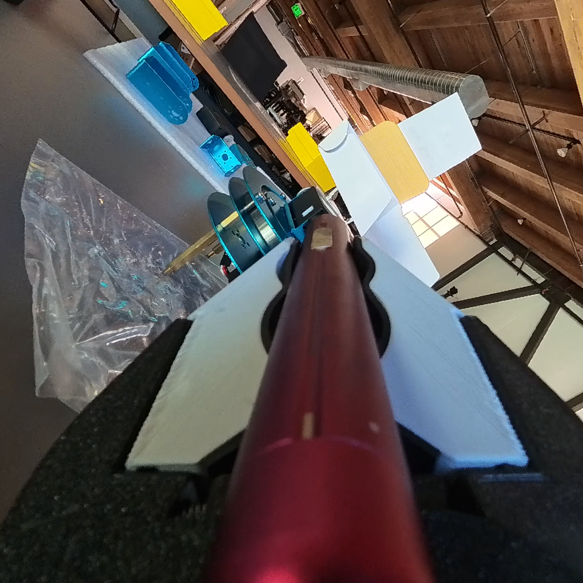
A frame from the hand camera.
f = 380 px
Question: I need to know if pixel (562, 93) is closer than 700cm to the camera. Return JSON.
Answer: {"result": true}

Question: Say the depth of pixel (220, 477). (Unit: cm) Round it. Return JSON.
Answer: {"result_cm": 6}

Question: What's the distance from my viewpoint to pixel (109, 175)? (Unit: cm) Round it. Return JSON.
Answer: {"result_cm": 26}

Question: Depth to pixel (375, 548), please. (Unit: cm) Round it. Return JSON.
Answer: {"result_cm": 4}

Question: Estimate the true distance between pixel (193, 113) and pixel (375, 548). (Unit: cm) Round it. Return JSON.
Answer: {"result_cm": 58}

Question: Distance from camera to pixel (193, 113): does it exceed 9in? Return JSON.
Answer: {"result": true}

